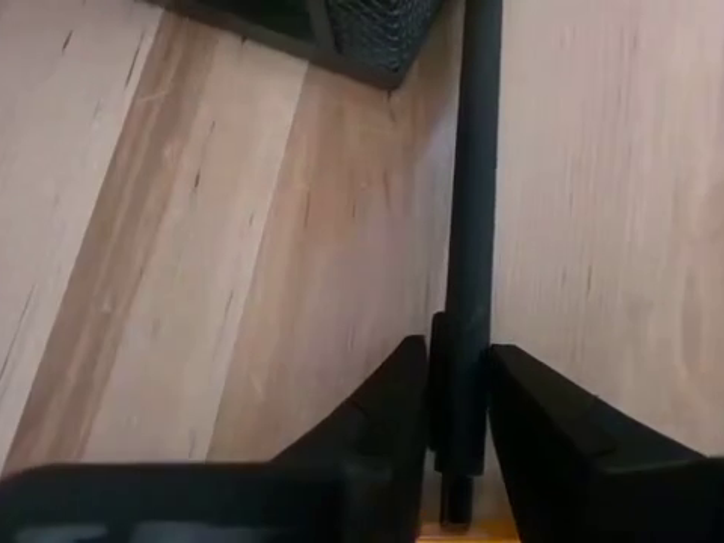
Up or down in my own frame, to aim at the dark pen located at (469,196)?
Up.
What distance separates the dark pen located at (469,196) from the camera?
0.087 m.
